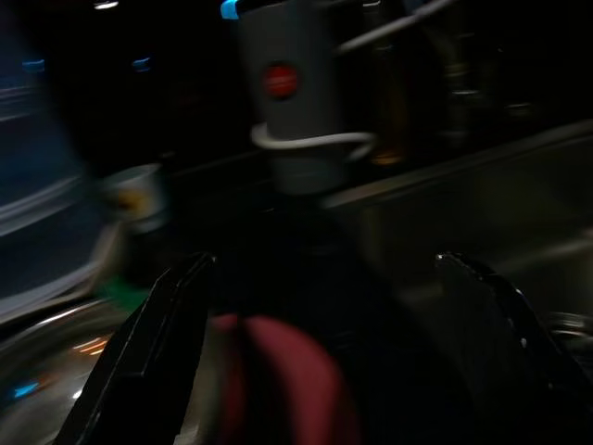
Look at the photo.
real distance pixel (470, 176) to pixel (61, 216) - 21 in
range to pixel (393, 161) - 22 in
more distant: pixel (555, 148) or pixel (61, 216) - pixel (555, 148)
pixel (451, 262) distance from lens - 4 in
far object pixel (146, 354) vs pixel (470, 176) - pixel (470, 176)
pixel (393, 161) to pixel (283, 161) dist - 7 in
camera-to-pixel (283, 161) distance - 20 in
